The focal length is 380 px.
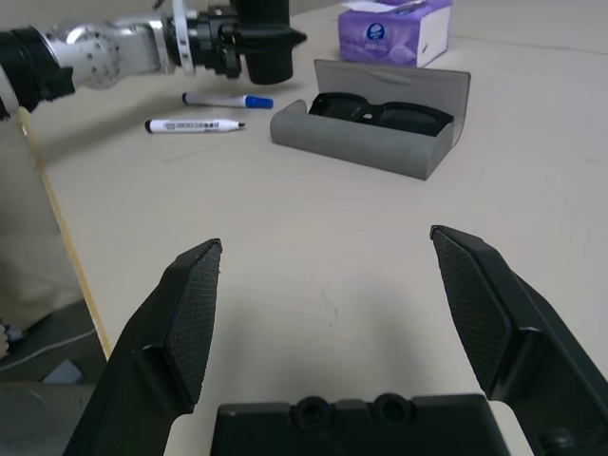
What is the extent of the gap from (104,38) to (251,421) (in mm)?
391

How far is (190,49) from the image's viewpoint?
14.60 inches

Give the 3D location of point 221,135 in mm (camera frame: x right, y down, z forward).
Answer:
(-83, -99, 399)

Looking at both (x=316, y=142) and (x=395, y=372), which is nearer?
(x=395, y=372)

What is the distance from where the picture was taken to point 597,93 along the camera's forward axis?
14.38 inches

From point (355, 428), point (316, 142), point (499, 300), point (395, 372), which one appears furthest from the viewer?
point (316, 142)

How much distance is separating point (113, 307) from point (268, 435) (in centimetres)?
20.0

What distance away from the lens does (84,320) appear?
1.22m

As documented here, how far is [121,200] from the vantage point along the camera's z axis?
1.049ft

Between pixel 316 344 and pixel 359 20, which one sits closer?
pixel 316 344

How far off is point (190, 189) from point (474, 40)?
1.583 feet

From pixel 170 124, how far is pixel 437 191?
0.29 metres

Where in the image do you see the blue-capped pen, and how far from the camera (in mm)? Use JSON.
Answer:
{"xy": [227, 99], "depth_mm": 453}

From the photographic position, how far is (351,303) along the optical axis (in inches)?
8.33

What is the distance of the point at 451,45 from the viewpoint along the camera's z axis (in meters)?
0.54

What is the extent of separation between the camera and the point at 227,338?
0.20 m

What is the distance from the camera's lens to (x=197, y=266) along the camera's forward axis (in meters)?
0.11

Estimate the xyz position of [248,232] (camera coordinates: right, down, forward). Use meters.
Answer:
(-0.037, 0.003, 0.270)
